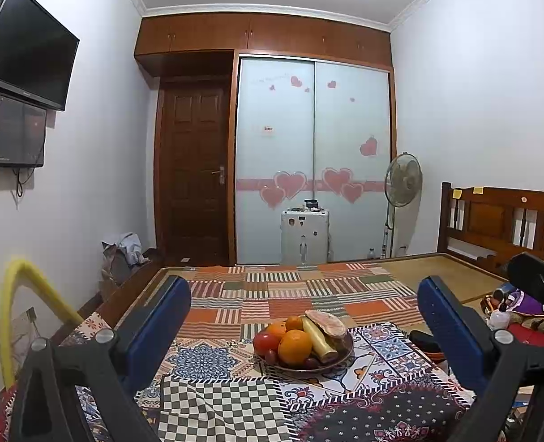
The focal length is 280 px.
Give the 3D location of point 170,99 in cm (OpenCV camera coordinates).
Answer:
(-120.3, -135.1, 279.1)

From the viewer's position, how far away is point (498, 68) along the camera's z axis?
1.02 meters

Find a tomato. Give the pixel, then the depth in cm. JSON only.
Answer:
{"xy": [267, 343], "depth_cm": 46.7}

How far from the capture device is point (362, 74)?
91.18 inches

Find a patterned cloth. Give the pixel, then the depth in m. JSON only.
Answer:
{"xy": [233, 412], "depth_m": 0.347}

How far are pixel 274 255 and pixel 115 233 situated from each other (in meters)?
1.45

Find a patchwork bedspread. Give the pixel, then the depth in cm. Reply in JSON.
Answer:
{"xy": [287, 291], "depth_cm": 128.9}

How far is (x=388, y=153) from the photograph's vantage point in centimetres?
244.8

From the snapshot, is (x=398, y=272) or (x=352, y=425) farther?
(x=398, y=272)

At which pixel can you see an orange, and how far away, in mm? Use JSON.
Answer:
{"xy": [294, 346], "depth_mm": 441}

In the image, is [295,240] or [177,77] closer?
[295,240]

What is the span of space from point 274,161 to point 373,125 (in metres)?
1.02

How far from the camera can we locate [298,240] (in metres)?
2.12

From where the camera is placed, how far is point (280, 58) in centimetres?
224.5

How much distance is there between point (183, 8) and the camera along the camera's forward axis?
2007mm

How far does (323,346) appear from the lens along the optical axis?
0.46 m

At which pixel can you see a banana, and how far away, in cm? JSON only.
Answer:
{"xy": [320, 341], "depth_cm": 46.9}

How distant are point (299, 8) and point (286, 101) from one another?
101.9 centimetres

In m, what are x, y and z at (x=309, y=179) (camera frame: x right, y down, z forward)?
(0.332, -0.374, 2.441)

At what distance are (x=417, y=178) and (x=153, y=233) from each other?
2778 millimetres

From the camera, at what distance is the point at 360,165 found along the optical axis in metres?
2.44

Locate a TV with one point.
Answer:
[27,47]

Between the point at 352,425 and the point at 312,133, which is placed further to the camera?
the point at 312,133
